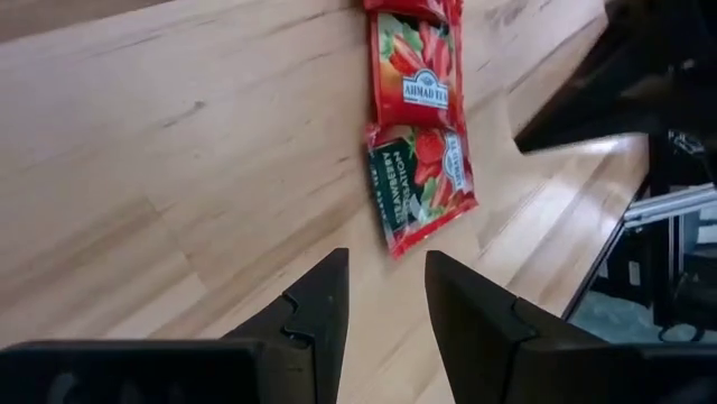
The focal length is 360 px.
The axial distance from the jaws to the red strawberry sachet at x=419, y=162 is 8.2 cm.
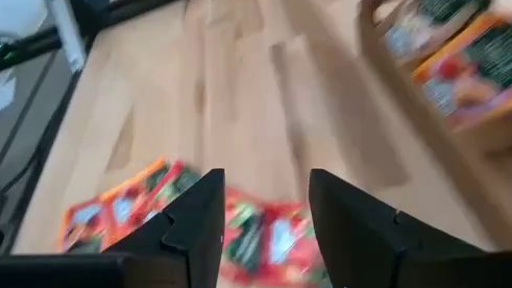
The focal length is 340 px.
The axial distance from the jaws to the wooden tray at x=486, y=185 is 7.4 cm.
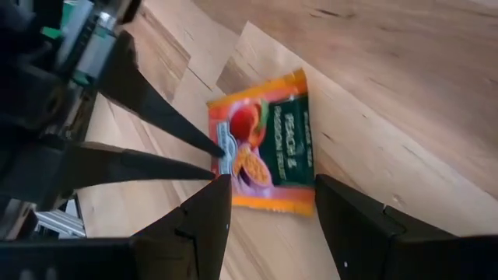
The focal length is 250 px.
The axial distance from the jaws to the orange peach-and-passion-fruit tea sachet is 2.8 cm.
